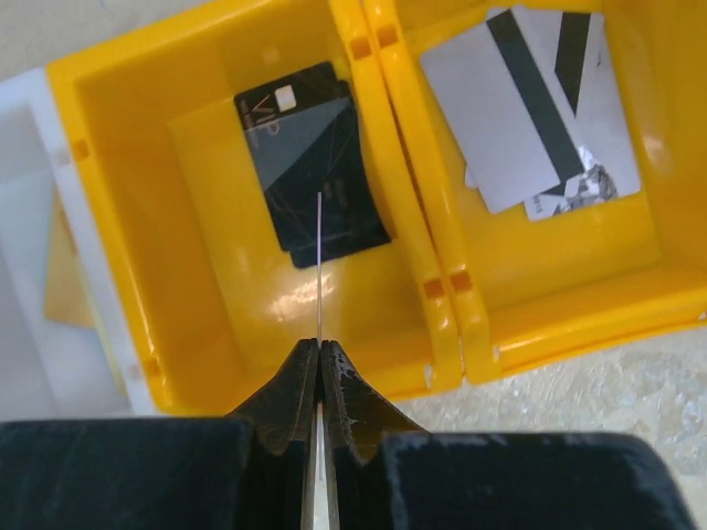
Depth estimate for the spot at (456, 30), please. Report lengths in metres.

0.239

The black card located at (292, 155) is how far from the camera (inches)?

9.7

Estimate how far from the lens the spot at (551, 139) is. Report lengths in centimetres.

23.8

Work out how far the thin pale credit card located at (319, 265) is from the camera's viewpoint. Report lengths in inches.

9.9

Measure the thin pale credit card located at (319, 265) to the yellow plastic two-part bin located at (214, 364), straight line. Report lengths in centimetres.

7.2

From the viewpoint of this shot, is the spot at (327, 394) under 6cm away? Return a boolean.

false

